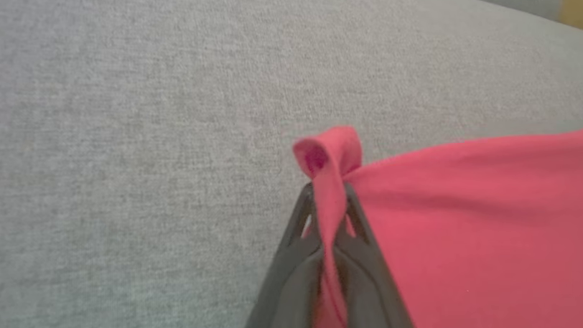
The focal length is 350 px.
(1) Between pixel [237, 158] and pixel [283, 92], how much farther out is the latter?
A) 6 mm B) 24 mm C) 12 mm D) 3 mm
Solution: B) 24 mm
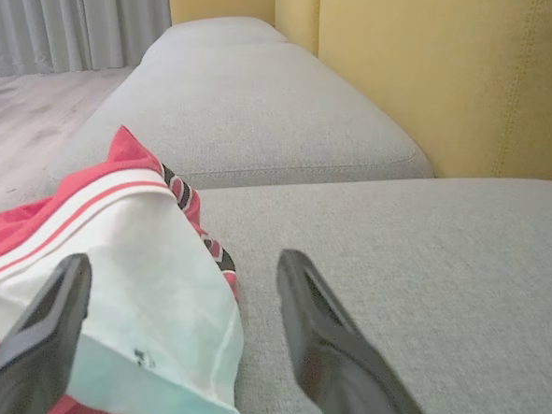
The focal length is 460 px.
(2) Between pixel [273, 336] and pixel [411, 199], how much farther out is the latter?
A) 119 mm B) 178 mm
Solution: B) 178 mm
